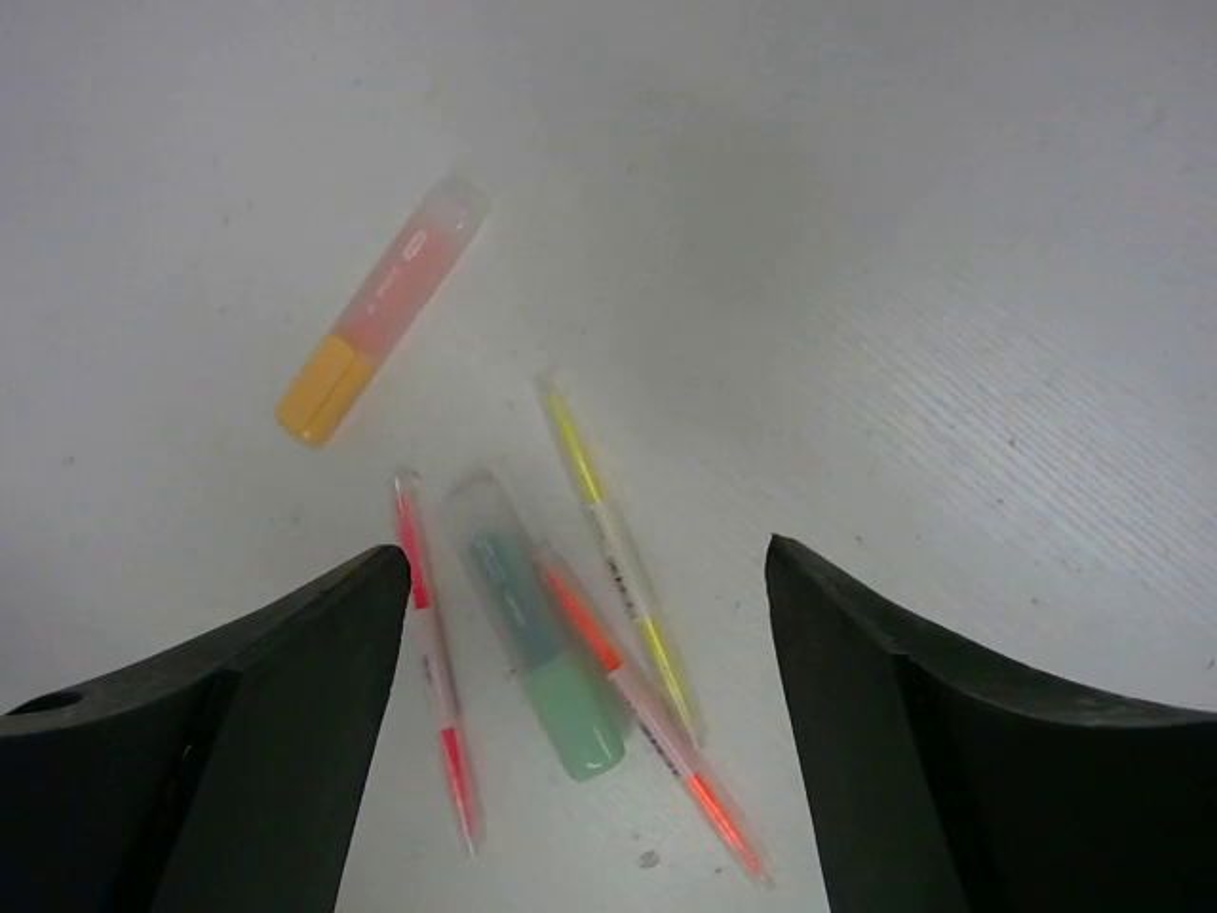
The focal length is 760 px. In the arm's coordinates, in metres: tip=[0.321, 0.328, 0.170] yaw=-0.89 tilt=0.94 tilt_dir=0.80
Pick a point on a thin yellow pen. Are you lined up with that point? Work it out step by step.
Thin yellow pen: at (618, 550)
Where the gripper would land if lowered vertically: (659, 533)
Error right in the image ≈ -0.016 m
Error up in the image ≈ -0.006 m
Image right, in the arm's axes = (cos(yaw), sin(yaw)) = (cos(-0.89), sin(-0.89)) = (0.629, -0.777)
Image up, in the arm's axes = (-sin(yaw), cos(yaw)) = (0.777, 0.629)
Move = error right · image right + error up · image up = -0.016 · (0.629, -0.777) + (-0.006) · (0.777, 0.629) = (-0.015, 0.009) m
New position = tip + move = (0.321, 0.328) + (-0.015, 0.009) = (0.306, 0.337) m
Distance to move = √((-0.015)² + 0.009²) = 0.017 m
Lined up (within 0.02 m)? 0.017 < 0.02, so yes
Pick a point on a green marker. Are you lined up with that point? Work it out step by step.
Green marker: at (483, 527)
Where the gripper would land if lowered vertically: (659, 533)
Error right in the image ≈ -0.070 m
Error up in the image ≈ 0.003 m
Image right, in the arm's axes = (cos(yaw), sin(yaw)) = (cos(-0.89), sin(-0.89)) = (0.629, -0.777)
Image up, in the arm's axes = (-sin(yaw), cos(yaw)) = (0.777, 0.629)
Move = error right · image right + error up · image up = -0.070 · (0.629, -0.777) + 0.003 · (0.777, 0.629) = (-0.042, 0.056) m
New position = tip + move = (0.321, 0.328) + (-0.042, 0.056) = (0.279, 0.384) m
Distance to move = √((-0.042)² + 0.056²) = 0.070 m
Lined up (within 0.02 m)? 0.070 ≥ 0.02, so no
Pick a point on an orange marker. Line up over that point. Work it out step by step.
Orange marker: at (670, 740)
Where the gripper would land if lowered vertically: (659, 533)
Error right in the image ≈ 0.002 m
Error up in the image ≈ -0.078 m
Image right, in the arm's axes = (cos(yaw), sin(yaw)) = (cos(-0.89), sin(-0.89)) = (0.629, -0.777)
Image up, in the arm's axes = (-sin(yaw), cos(yaw)) = (0.777, 0.629)
Move = error right · image right + error up · image up = 0.002 · (0.629, -0.777) + (-0.078) · (0.777, 0.629) = (-0.059, -0.051) m
New position = tip + move = (0.321, 0.328) + (-0.059, -0.051) = (0.262, 0.277) m
Distance to move = √((-0.059)² + (-0.051)²) = 0.078 m
Lined up to begin with (within 0.02 m)? 0.078 ≥ 0.02, so no
